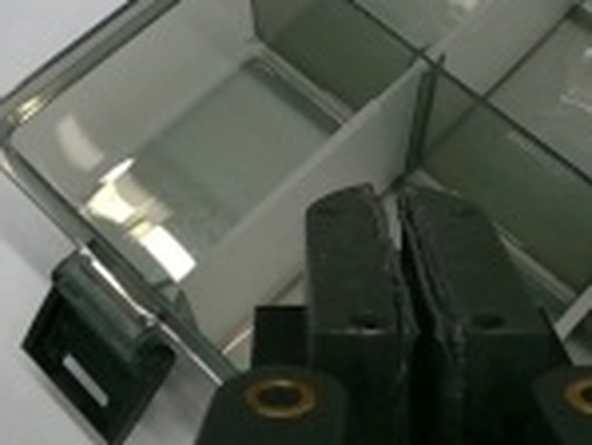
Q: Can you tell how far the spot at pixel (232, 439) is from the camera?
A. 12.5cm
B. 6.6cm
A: B
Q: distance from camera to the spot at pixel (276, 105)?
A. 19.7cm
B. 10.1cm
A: A
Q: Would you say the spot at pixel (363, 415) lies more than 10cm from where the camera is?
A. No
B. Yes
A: A
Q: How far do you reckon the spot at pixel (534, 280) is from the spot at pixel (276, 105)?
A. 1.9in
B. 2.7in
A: B
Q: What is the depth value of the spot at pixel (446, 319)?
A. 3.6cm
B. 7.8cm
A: B
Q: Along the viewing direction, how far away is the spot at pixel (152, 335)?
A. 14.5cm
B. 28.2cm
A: A
